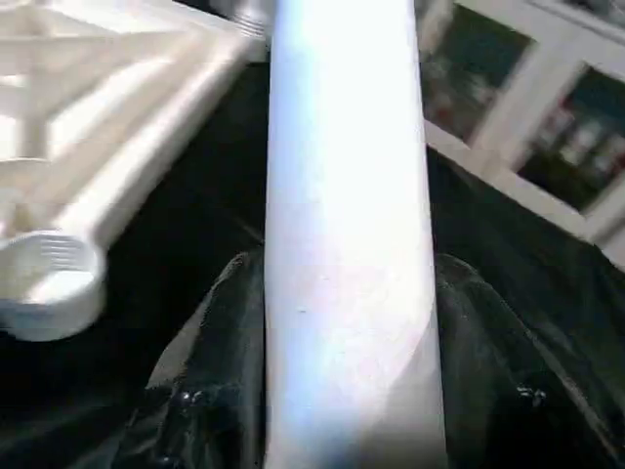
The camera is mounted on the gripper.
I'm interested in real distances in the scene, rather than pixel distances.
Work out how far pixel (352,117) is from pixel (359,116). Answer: 0.2 centimeters
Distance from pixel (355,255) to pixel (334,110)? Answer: 3.8 centimeters
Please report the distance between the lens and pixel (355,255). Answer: 9.1 centimeters
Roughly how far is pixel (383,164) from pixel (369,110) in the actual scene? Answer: 1.5 centimeters
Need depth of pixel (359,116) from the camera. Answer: 9.9 centimeters
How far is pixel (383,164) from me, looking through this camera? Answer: 9.7 centimeters
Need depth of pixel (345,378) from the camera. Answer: 8.4 centimeters
